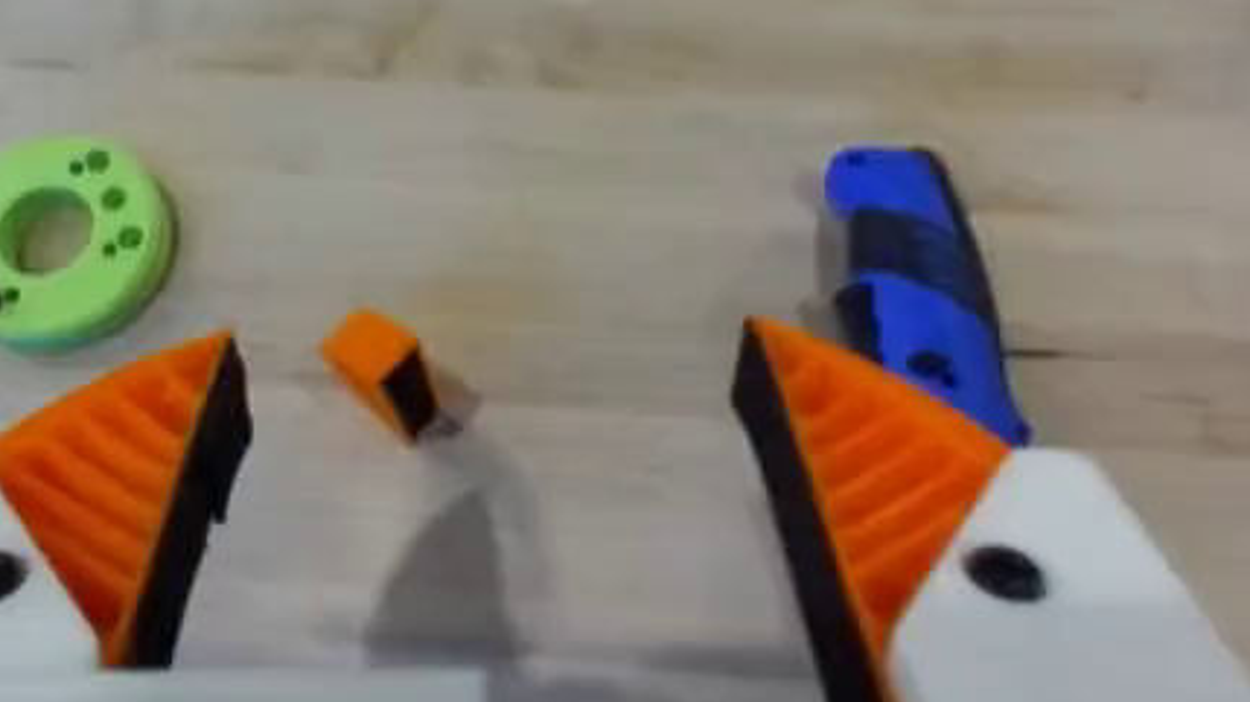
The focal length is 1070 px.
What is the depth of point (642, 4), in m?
0.464
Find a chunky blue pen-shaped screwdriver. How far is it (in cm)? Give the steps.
Position in the image: (916, 281)
Endpoints: (835, 323), (989, 281)
Size in pixels = √((989 − 835)² + (323 − 281)²) = 160 px
Actual size ≈ 5.4 cm
Distance from the camera = focal length × actual size / size in pixels = 1070 × 5.4 / 160 = 36.1 cm
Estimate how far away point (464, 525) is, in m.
0.383
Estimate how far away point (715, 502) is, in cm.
38.2
